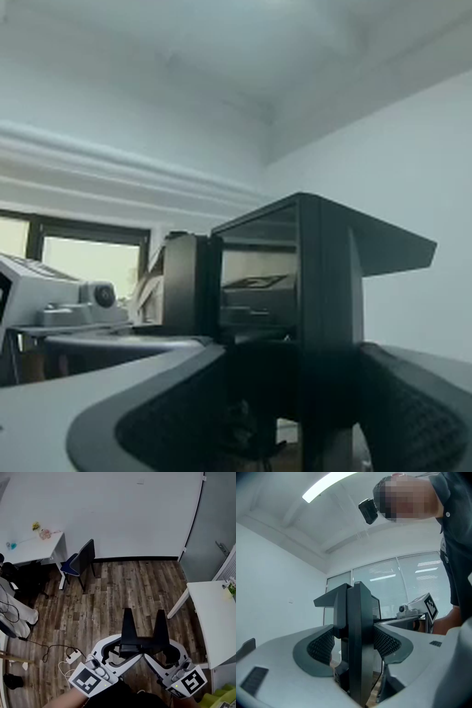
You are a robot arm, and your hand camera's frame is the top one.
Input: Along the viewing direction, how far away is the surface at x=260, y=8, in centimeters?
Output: 179.0 cm
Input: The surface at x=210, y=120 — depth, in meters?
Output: 2.575 m
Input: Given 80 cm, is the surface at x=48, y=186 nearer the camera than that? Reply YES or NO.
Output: NO
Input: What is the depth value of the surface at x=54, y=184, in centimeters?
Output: 190.8 cm
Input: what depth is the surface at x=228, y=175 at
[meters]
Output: 2.643 m
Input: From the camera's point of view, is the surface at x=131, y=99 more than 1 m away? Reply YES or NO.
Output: YES
